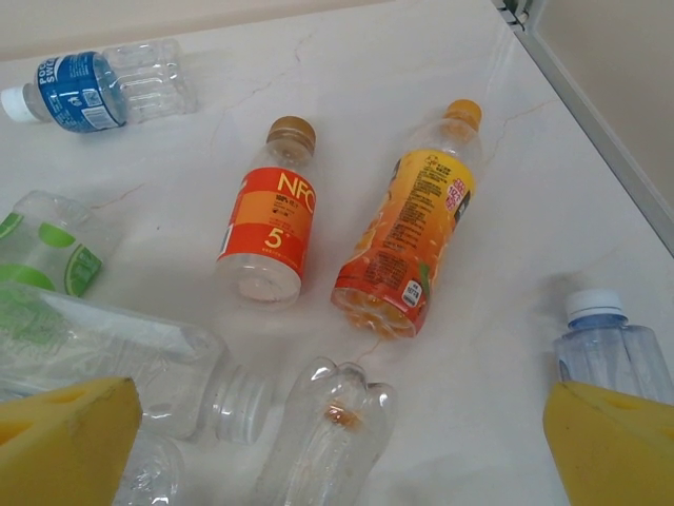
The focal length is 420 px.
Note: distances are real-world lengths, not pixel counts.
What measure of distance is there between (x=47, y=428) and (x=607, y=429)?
0.097m

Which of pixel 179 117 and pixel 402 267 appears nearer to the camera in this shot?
pixel 402 267

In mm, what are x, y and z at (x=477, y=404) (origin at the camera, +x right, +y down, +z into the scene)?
(94, 99, 270)

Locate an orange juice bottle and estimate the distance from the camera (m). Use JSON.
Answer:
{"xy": [411, 242], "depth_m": 0.262}

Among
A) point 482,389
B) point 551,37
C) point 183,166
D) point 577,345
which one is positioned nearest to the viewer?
point 577,345

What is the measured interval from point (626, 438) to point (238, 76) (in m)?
0.449

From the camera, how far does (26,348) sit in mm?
224

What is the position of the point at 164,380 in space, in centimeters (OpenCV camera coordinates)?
(-8.7, 6.5, 21.0)

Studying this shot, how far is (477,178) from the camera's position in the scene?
0.359 m

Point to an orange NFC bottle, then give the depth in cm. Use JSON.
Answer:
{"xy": [269, 228], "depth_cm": 26.8}

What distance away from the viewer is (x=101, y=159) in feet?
1.249

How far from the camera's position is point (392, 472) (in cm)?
25.2

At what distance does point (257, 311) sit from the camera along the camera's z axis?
305mm

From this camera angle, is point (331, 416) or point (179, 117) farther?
point (179, 117)

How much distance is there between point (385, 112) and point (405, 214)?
0.561ft

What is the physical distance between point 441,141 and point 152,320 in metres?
0.227

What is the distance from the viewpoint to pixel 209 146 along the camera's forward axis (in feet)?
1.266

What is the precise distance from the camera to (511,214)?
34.2 cm

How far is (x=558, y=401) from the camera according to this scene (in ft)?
0.293
